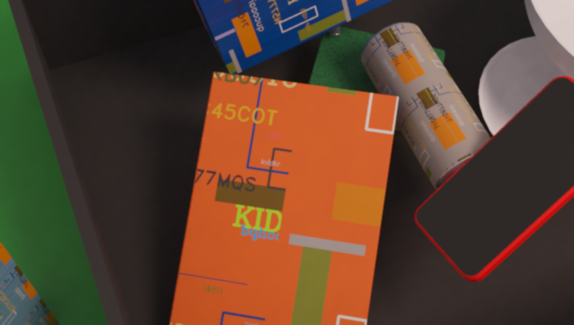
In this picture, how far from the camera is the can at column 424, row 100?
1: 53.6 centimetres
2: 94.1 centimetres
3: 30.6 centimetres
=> 1
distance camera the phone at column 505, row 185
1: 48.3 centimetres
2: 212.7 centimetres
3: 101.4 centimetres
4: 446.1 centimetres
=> 1
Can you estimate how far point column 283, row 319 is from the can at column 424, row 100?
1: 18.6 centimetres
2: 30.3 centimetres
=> 1
